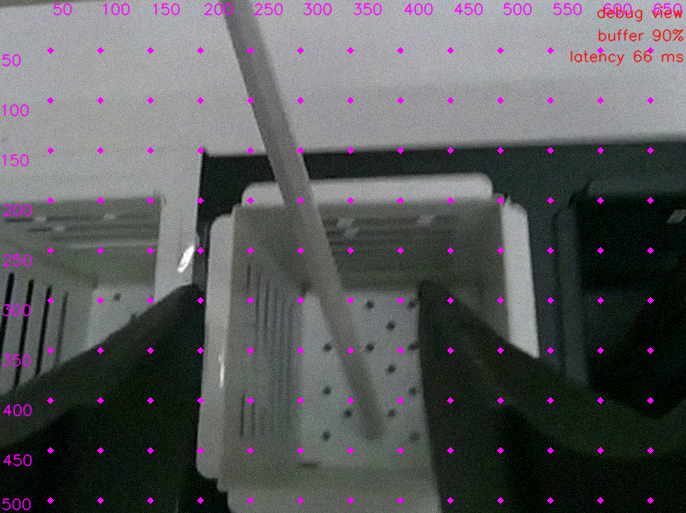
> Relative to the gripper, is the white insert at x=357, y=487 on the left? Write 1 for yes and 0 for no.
0
